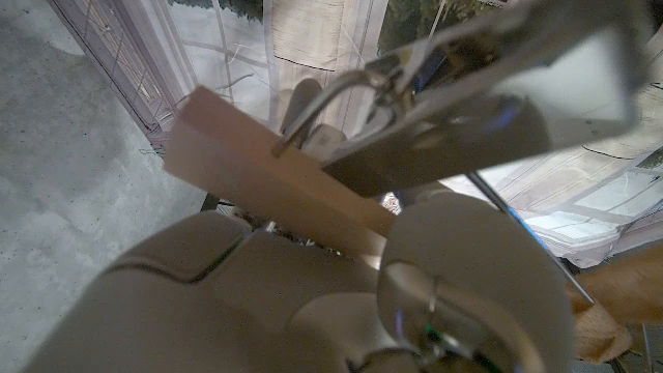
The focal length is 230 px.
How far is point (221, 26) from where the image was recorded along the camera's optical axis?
0.41m

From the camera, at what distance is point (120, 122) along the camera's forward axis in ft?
2.32

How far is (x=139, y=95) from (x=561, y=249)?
124.5 centimetres

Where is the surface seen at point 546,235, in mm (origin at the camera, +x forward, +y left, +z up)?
(673, -616, -111)

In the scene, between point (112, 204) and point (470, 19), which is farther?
point (112, 204)

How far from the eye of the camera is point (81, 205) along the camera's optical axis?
62.4cm

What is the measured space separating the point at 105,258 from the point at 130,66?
0.59 m

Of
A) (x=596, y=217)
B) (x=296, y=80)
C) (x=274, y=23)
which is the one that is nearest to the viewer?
(x=274, y=23)

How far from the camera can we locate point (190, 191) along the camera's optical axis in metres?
1.22

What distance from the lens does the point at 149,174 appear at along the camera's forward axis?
88.0 centimetres

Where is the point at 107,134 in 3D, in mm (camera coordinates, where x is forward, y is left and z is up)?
(666, 661, 161)

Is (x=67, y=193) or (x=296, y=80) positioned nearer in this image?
(x=296, y=80)

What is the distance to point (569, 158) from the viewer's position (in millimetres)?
440

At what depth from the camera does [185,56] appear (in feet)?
1.52

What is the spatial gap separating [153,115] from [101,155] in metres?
0.23

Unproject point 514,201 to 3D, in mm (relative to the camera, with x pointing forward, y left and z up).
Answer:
(570, -442, -16)

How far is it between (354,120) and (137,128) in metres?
0.78

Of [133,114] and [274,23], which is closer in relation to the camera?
[274,23]

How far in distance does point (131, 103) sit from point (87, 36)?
14.6 centimetres

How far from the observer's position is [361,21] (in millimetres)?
356

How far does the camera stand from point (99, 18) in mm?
405

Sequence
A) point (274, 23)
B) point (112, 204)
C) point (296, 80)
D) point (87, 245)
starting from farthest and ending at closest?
point (112, 204) → point (87, 245) → point (296, 80) → point (274, 23)

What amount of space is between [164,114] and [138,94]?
6.2 cm
